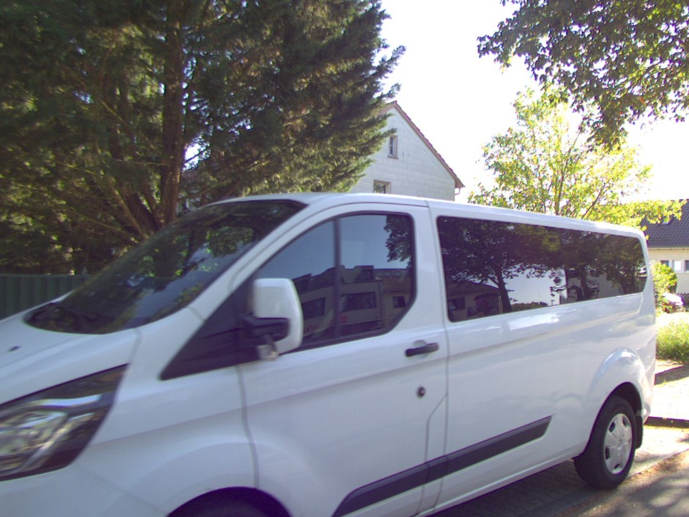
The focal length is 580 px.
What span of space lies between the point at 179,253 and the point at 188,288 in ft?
1.02

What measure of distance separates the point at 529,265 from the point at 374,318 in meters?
1.06

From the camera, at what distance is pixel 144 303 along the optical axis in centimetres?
237

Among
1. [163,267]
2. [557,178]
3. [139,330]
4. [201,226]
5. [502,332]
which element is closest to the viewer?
[139,330]

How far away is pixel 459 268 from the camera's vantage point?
316 cm

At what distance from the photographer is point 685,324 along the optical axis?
10.7 meters

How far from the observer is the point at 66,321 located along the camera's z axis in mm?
2645

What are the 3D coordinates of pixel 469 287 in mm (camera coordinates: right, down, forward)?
(689, 156, 3128)

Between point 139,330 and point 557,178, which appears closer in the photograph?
point 139,330

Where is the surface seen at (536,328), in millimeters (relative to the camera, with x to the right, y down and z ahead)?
(1183, 414, 3471)

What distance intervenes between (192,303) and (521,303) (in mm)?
1976

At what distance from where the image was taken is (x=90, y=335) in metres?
2.25

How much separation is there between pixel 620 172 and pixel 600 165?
1.52 m

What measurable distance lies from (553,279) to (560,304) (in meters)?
0.24

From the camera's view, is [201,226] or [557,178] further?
[557,178]

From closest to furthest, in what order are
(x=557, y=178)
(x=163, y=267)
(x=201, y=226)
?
(x=163, y=267) → (x=201, y=226) → (x=557, y=178)

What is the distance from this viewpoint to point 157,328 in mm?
2187

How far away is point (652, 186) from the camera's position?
79.6 feet

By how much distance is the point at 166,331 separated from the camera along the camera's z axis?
2227mm

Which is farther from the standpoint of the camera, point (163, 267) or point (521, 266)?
point (521, 266)

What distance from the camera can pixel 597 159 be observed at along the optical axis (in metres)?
23.1

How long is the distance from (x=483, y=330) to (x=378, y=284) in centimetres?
64

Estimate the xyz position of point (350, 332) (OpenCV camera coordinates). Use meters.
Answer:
(0.04, 0.41, 3.24)
